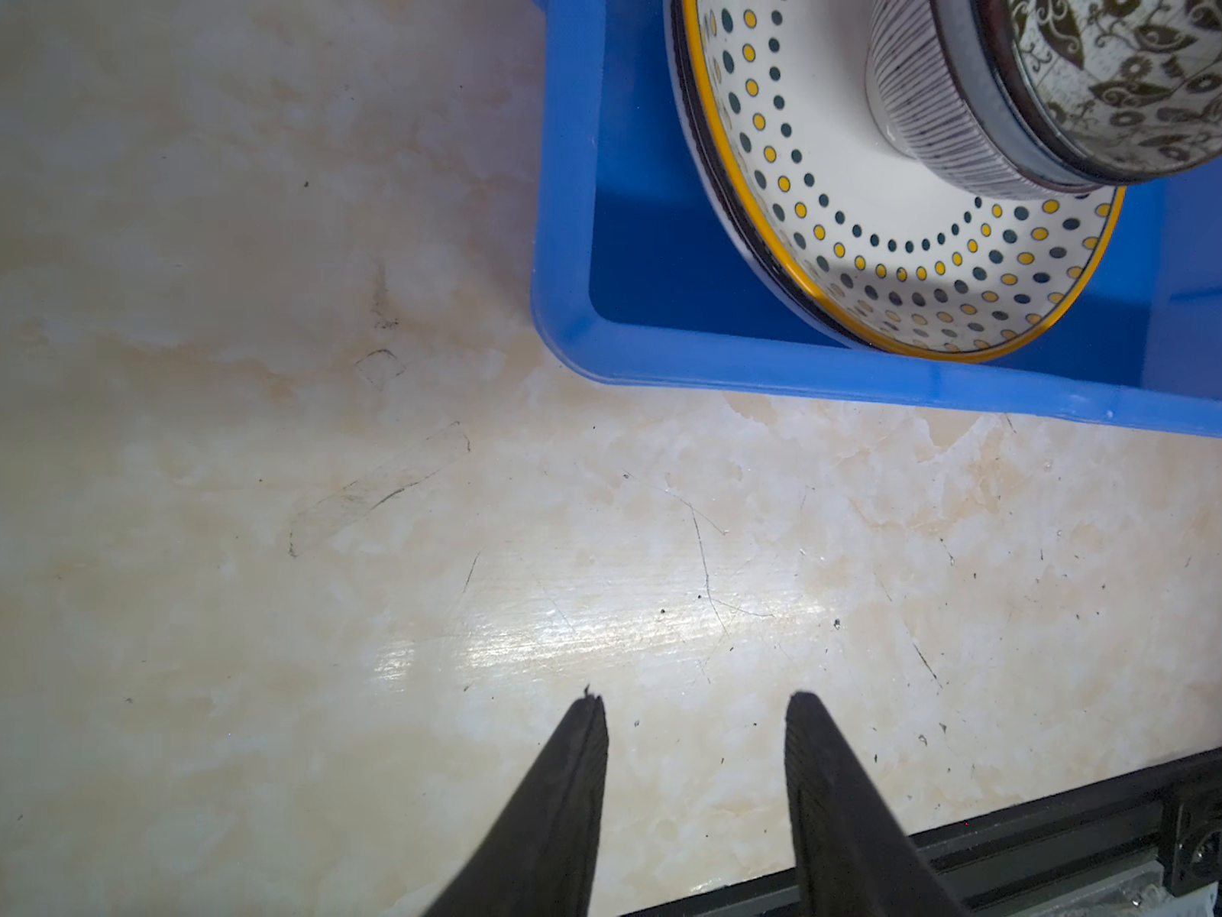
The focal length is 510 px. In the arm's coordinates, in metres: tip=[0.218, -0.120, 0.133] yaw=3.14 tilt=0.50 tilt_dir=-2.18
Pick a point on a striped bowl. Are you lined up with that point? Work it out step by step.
Striped bowl: at (926, 119)
Going straight down, the gripper lands at: (590, 551)
Error right in the picture ≈ 0.091 m
Error up in the picture ≈ 0.137 m
Picture right, in the arm's axes = (cos(yaw), sin(yaw)) = (cos(3.14), sin(3.14)) = (-1.000, 0.002)
Picture up, in the arm's axes = (-sin(yaw), cos(yaw)) = (-0.002, -1.000)
Move = error right × picture right + error up × picture up = 0.091 × (-1.000, 0.002) + 0.137 × (-0.002, -1.000) = (-0.091, -0.137) m
Target = tip + move = (0.218, -0.120) + (-0.091, -0.137) = (0.127, -0.257) m
Length of the move = √((-0.091)² + (-0.137)²) = 0.164 m
Lined up (within 0.02 m)? 0.164 ≥ 0.02, so no
